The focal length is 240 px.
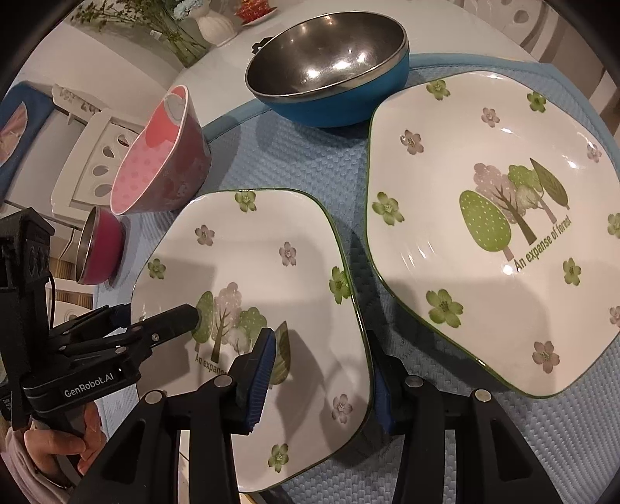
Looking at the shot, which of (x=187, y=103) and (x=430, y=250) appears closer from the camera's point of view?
(x=430, y=250)

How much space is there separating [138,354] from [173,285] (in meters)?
0.061

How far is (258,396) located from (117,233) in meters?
0.300

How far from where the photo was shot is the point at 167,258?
153mm

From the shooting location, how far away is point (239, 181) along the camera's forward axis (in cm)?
17.4

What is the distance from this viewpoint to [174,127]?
0.628 feet

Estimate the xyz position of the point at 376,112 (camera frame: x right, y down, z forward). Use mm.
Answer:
(35, -86, 102)

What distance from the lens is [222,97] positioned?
24.7cm

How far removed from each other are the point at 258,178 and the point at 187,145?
6.7cm

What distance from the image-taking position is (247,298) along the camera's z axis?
0.139m

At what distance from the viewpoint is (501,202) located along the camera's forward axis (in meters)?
0.092

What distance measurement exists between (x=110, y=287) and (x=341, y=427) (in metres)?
0.342

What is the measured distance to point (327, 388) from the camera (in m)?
0.100

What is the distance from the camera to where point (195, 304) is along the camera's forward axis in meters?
0.155

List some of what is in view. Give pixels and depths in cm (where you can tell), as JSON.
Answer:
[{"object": "blue steel-lined bowl", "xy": [329, 78], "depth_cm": 13.8}, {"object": "pink cartoon bowl", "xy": [155, 171]}, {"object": "white square plate", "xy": [252, 252], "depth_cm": 13.8}, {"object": "magenta steel-lined bowl", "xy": [97, 248]}]

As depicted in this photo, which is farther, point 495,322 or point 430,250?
point 430,250

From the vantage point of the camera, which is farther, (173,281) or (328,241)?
(173,281)

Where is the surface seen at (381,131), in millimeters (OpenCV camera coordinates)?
(36, -73, 103)
